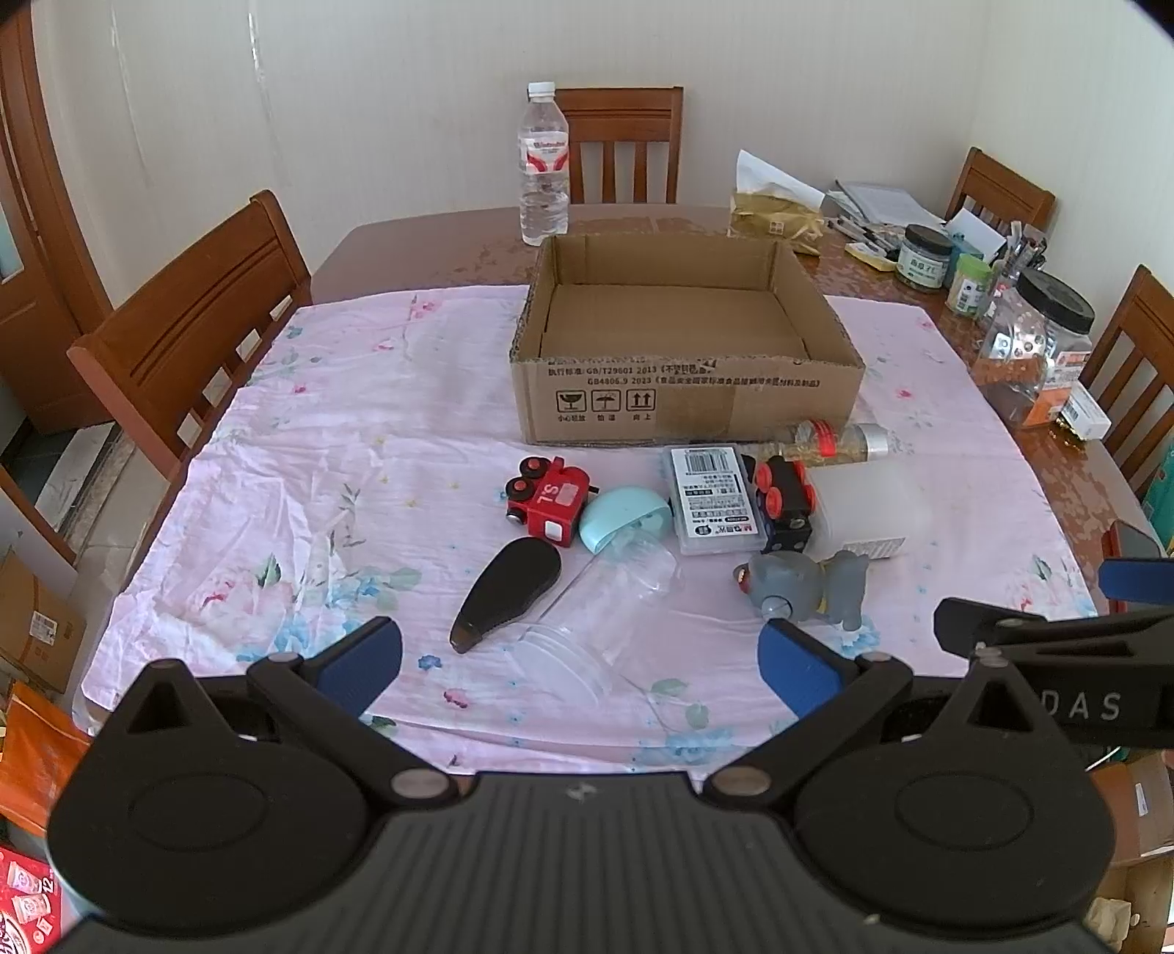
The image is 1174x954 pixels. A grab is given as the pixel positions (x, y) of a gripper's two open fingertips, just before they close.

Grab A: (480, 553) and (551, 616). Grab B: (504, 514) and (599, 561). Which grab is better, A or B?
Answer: A

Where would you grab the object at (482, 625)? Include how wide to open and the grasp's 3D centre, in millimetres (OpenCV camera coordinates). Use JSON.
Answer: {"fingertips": [[467, 572], [539, 622]], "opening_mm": 57, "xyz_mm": [-46, 61, 316]}

